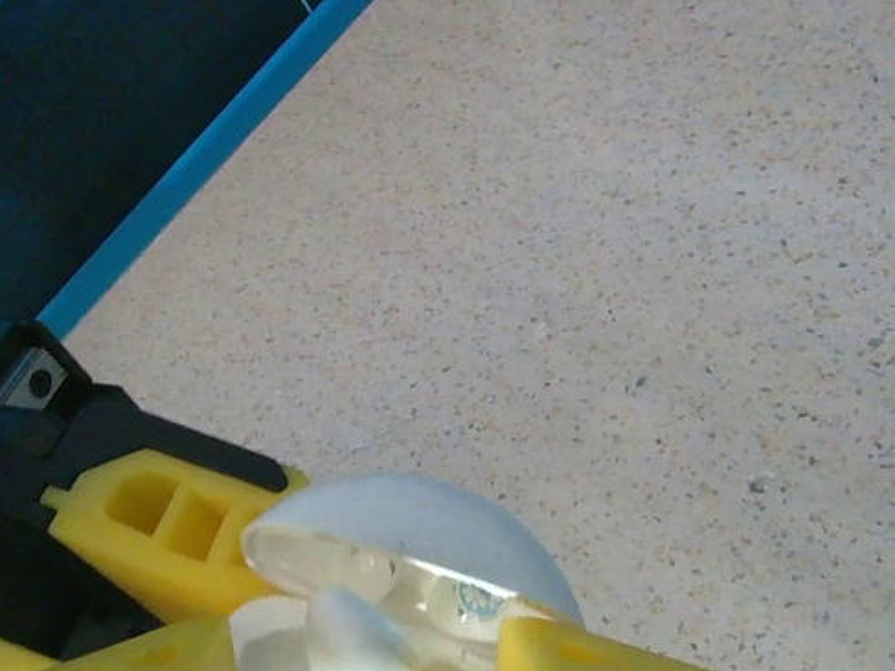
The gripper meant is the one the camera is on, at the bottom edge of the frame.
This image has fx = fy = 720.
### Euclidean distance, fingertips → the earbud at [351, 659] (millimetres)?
3 millimetres.

